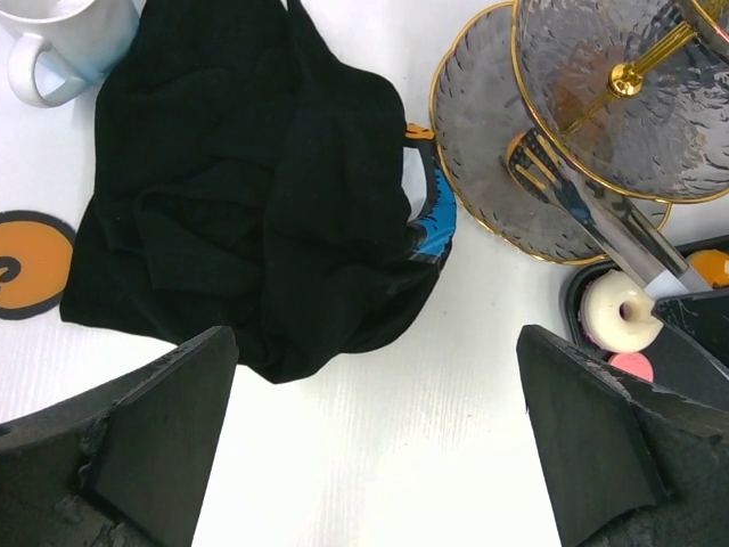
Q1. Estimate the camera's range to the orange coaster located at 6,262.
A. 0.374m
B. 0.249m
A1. A

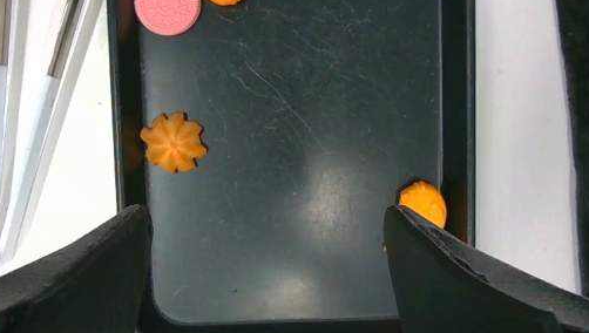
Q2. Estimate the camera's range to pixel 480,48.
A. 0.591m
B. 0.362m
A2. B

